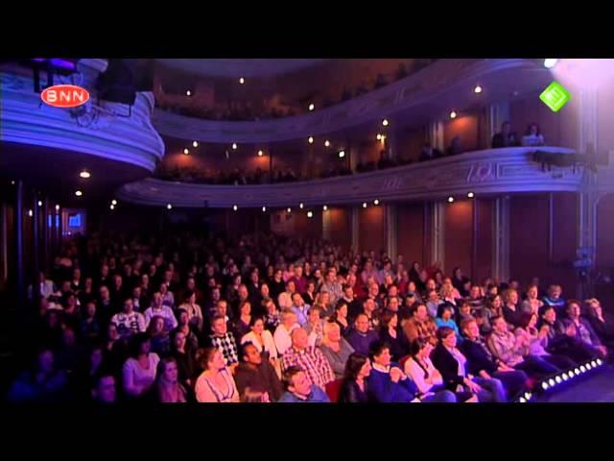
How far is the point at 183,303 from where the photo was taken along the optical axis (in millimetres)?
6578

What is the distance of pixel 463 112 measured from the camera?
13180 millimetres

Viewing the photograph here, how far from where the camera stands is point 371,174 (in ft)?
45.4

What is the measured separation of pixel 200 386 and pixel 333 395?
4.29 feet

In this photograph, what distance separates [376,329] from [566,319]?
9.64 feet

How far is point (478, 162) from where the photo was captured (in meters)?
10.4

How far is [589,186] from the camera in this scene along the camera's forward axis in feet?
34.2

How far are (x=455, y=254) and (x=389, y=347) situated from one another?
28.8 ft

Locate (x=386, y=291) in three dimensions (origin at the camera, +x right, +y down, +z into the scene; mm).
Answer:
(1348, 1038, 7738)

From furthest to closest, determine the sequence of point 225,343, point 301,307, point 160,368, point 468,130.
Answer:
point 468,130 → point 301,307 → point 225,343 → point 160,368

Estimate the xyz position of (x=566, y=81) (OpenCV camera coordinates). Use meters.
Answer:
(6.15, -3.53, 10.76)

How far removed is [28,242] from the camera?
452 inches

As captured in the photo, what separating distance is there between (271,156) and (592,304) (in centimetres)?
1554

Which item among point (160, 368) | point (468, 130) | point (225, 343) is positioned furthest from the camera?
point (468, 130)

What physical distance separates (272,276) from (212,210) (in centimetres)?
1235

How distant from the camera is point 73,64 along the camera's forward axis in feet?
14.8

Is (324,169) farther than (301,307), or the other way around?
(324,169)

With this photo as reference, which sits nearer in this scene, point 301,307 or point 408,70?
point 301,307

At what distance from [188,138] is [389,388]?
1531 centimetres

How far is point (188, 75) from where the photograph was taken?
796 inches

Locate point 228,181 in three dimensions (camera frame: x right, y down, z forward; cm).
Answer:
(-313, -194, 1820)

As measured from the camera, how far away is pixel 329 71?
1923 centimetres

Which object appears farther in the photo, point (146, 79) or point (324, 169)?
point (324, 169)
